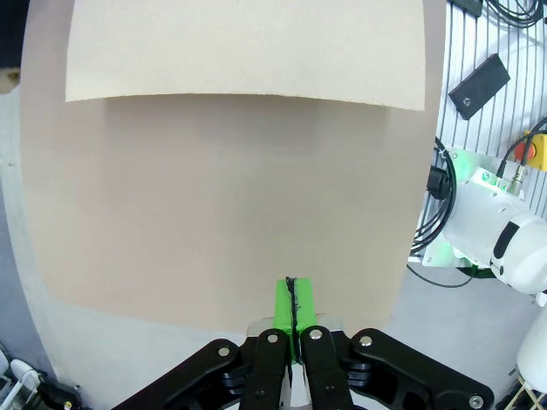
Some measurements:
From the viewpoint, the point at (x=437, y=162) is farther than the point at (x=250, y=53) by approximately 288mm.
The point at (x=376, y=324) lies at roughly 456mm from the camera.
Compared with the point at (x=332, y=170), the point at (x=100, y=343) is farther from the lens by 1199mm.
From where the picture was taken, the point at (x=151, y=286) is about 434mm away.
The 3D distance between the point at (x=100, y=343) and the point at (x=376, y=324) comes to 1774mm.
